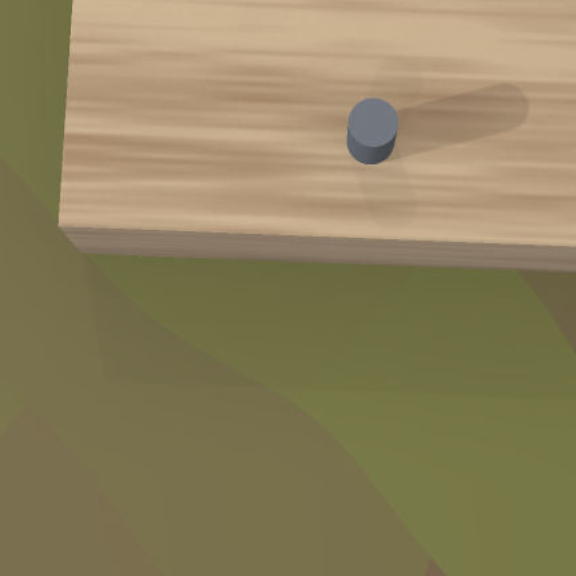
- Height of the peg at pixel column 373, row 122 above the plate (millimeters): 14
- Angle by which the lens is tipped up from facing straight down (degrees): 8
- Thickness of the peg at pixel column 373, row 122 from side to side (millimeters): 8
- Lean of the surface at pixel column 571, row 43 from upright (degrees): 90
